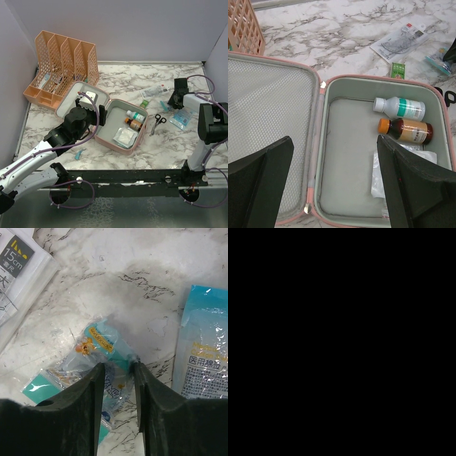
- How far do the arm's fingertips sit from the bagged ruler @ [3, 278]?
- 11.4 centimetres from the fingertips.
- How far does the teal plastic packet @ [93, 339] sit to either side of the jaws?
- Roughly 1.8 centimetres to the left for the teal plastic packet @ [93, 339].
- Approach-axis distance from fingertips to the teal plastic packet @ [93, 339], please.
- That'd be 0.8 centimetres.
